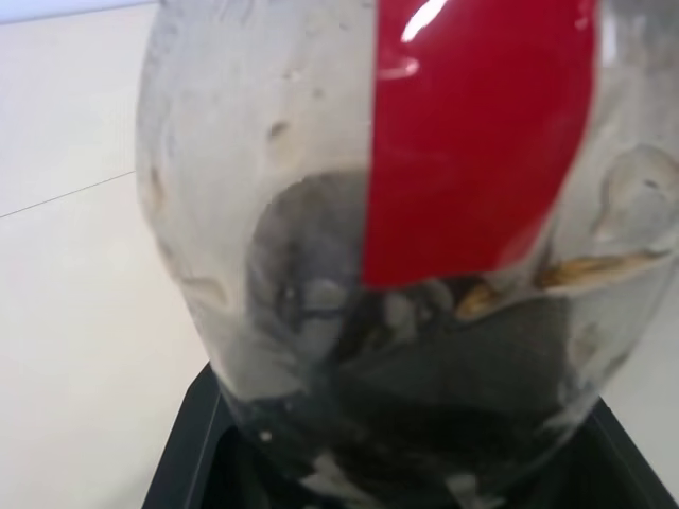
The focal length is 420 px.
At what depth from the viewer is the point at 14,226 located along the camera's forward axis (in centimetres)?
21.9

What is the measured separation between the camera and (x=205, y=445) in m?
0.067

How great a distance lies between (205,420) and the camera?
0.069 m
